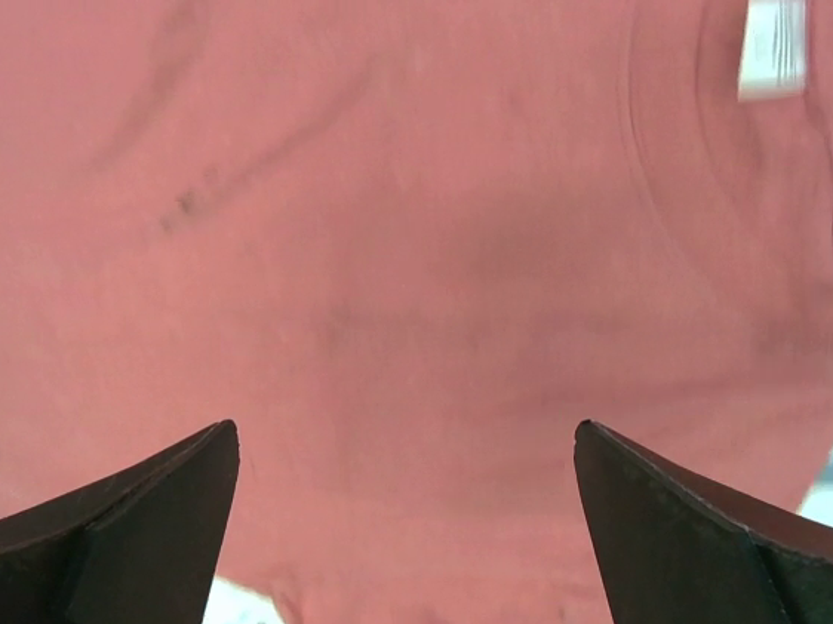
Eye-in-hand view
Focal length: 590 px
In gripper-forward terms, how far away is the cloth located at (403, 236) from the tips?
10.0 cm

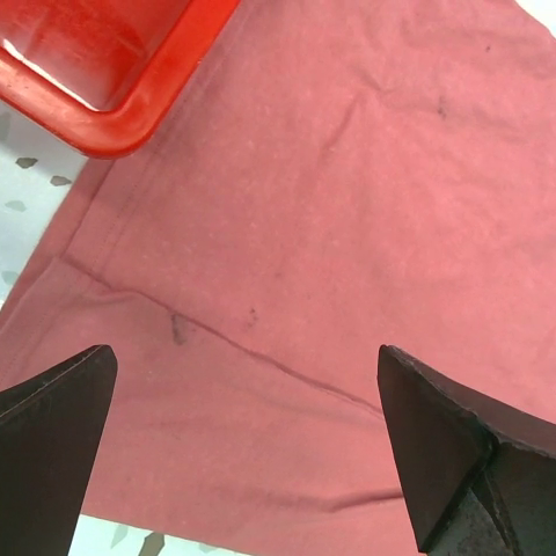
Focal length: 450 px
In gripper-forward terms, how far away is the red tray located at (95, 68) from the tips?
13.6 cm

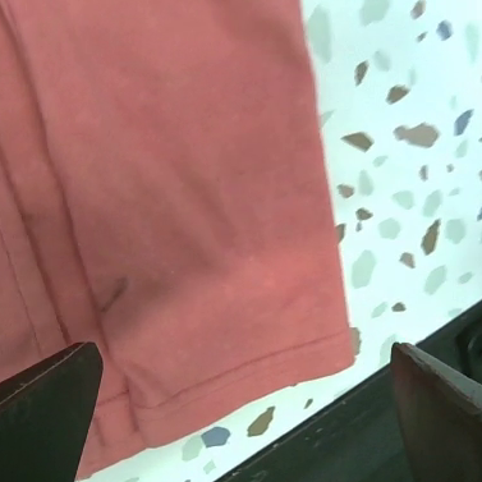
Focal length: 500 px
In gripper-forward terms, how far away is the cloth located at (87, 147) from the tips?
7.3 cm

